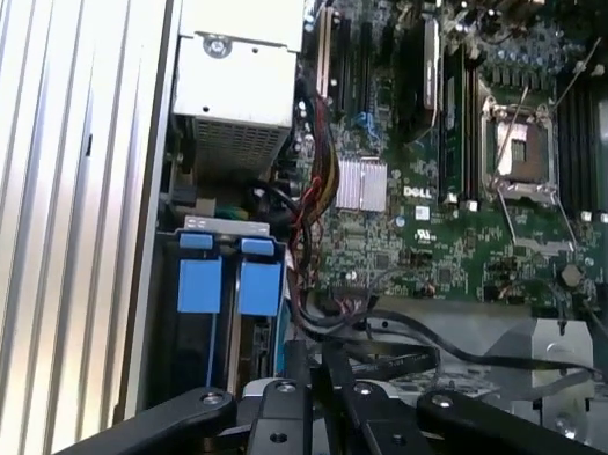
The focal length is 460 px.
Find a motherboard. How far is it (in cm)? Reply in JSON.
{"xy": [412, 220], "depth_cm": 40.2}
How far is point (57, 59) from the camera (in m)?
0.39
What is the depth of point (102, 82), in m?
0.39
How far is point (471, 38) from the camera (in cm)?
42.7
